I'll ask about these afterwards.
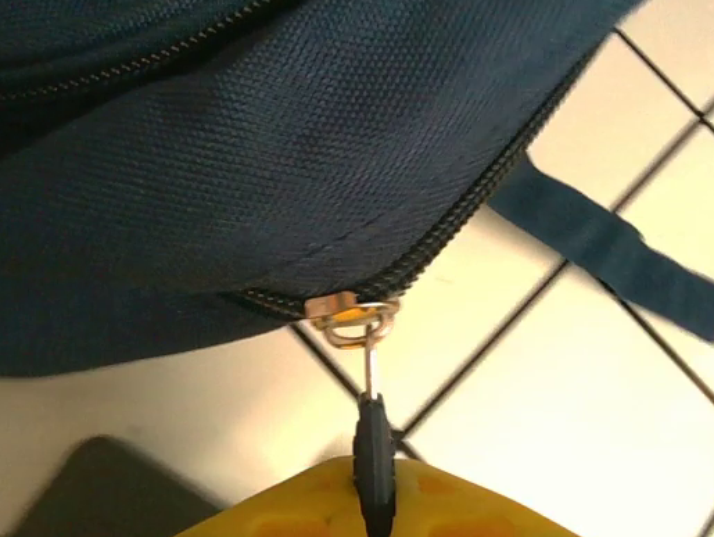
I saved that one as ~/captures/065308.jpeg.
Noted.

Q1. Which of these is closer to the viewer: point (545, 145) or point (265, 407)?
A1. point (265, 407)

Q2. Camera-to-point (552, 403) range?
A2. 186mm

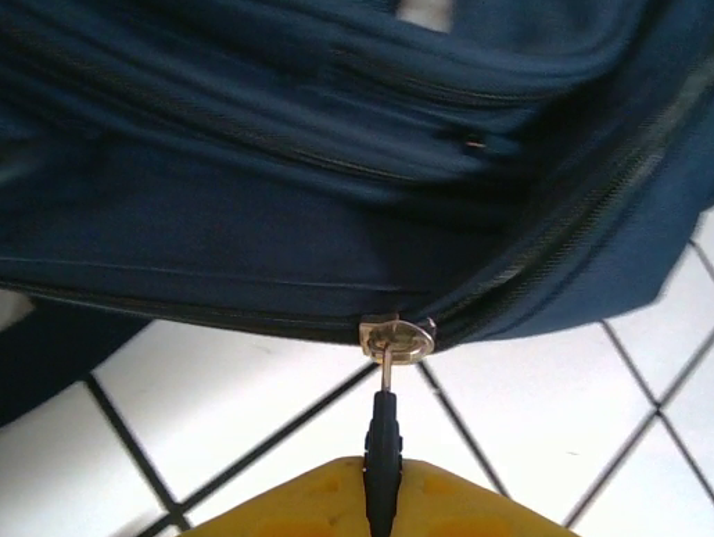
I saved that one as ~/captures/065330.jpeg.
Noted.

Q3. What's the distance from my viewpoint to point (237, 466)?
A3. 170mm

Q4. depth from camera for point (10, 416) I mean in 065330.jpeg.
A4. 149mm

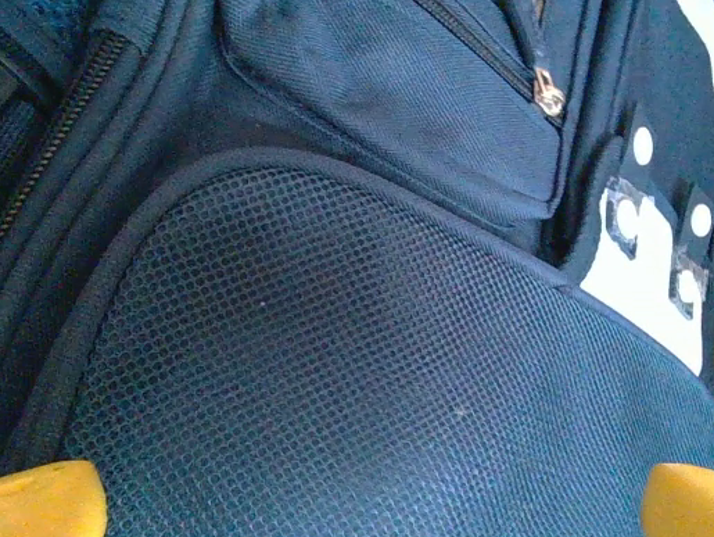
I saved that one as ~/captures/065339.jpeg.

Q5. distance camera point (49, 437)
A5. 92mm

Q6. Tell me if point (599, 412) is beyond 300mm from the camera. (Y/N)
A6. N

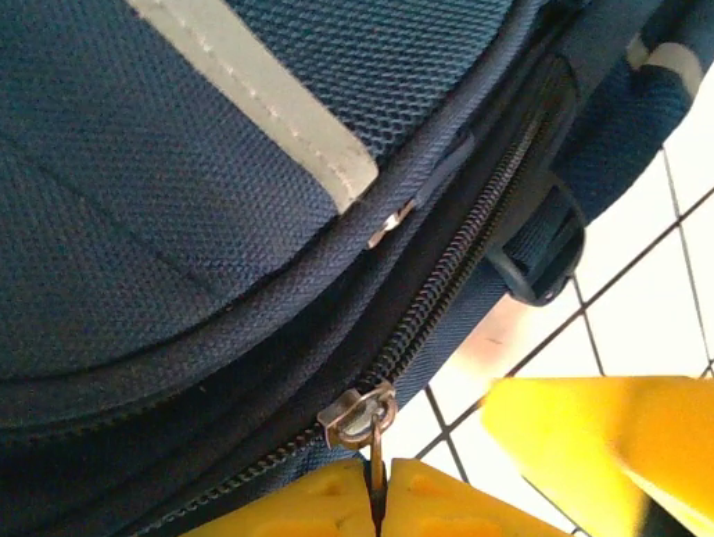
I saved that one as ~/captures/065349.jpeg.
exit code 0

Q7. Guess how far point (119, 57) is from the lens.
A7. 65mm

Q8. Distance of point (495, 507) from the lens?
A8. 73mm

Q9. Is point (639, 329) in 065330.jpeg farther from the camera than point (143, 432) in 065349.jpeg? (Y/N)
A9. Y

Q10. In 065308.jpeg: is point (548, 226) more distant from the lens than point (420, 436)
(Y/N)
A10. Y

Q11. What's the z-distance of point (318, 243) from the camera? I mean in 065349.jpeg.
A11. 79mm

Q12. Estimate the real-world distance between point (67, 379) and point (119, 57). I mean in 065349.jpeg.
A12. 39mm

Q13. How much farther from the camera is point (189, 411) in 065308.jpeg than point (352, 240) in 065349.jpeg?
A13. 80mm

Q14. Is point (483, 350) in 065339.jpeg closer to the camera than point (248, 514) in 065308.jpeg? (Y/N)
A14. N

